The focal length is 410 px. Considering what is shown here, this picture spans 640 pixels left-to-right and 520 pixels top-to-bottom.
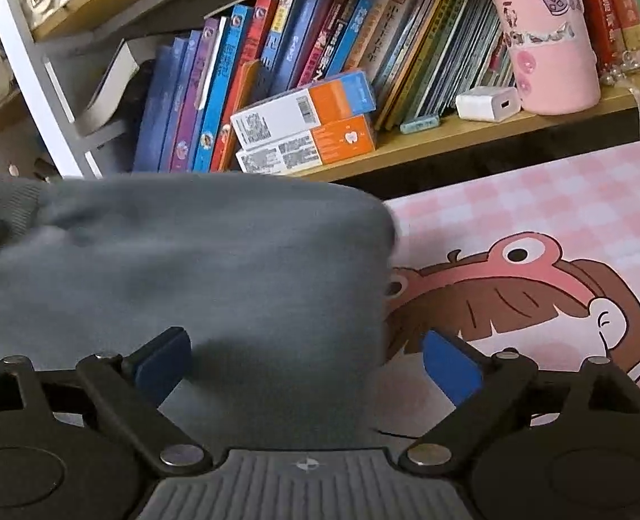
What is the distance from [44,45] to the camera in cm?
39.2

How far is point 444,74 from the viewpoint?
39.3 cm

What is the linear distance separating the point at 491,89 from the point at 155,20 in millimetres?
459

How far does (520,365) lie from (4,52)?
668mm

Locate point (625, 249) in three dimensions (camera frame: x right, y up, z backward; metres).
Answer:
(0.188, 0.003, -0.209)

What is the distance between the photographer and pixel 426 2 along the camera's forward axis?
36.3cm

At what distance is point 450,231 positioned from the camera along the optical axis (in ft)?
1.004

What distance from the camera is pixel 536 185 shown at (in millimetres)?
313

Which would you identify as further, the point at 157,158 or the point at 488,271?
the point at 157,158

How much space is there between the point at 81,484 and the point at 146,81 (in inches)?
20.76

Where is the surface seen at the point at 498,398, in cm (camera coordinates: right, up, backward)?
(3.5, -2.7, -7.4)

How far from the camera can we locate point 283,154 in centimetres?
42.2

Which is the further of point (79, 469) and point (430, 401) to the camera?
point (430, 401)

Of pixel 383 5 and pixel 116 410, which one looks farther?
pixel 383 5

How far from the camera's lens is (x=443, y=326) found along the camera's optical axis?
0.740 ft

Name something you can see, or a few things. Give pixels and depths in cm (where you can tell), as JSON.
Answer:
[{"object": "grey ribbed garment", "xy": [184, 263]}, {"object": "pink checked table", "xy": [573, 207], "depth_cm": 26.6}]

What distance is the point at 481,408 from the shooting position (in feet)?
0.234

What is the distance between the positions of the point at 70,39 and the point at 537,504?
0.626 metres
